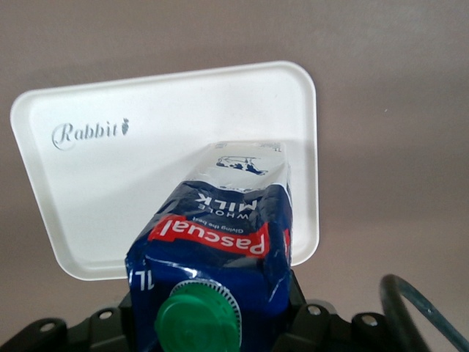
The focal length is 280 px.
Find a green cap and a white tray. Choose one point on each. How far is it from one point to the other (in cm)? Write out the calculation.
Green cap: pixel (196, 319), depth ≈ 9.9 cm
White tray: pixel (100, 187), depth ≈ 31.3 cm
Offset in the image plane ≈ 14.2 cm
Depth offset = 31.3 − 9.9 = 21.4 cm
Total distance = √(offset in the image plane² + depth offset²) = √(14.2² + 21.4²) = 25.7 cm
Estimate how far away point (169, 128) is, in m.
0.291
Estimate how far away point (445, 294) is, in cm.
33.9
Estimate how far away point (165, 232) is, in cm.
11.9
